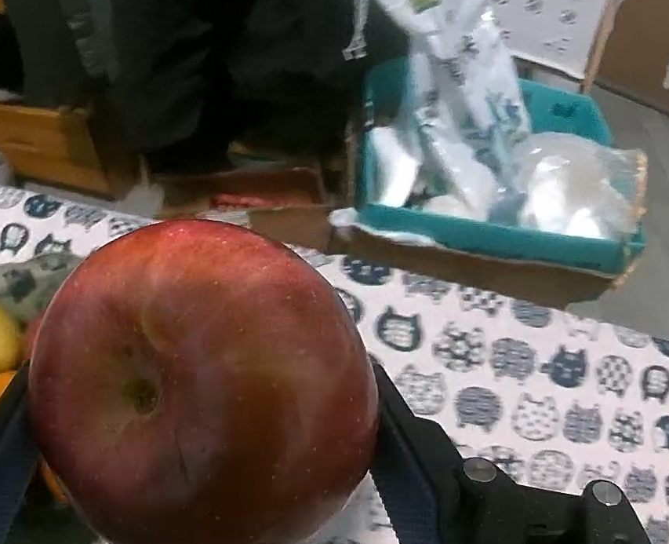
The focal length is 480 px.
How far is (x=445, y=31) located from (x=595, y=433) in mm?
384

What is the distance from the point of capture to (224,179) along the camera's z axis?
31.84 inches

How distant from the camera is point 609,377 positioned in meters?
0.365

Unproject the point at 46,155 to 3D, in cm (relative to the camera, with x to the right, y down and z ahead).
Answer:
(-53.9, -22.5, 78.3)

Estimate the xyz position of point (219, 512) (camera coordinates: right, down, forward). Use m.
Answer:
(-0.018, 0.043, 0.076)

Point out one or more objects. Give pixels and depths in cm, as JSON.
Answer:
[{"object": "big red apple", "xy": [203, 407], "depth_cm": 7.7}]

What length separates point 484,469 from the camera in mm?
84

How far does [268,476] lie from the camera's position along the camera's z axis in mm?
78

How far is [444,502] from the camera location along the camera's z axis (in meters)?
0.078

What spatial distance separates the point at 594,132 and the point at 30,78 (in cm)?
80.0

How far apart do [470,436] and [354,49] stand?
36.4 centimetres

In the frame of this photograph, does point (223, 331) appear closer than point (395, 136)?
Yes

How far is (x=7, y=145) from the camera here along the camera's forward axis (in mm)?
780

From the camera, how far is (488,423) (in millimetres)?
345

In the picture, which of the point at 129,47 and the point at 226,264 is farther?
the point at 129,47

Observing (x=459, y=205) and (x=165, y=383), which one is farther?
(x=459, y=205)

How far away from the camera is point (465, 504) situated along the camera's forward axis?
7.9 cm

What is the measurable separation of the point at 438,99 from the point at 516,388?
305 millimetres
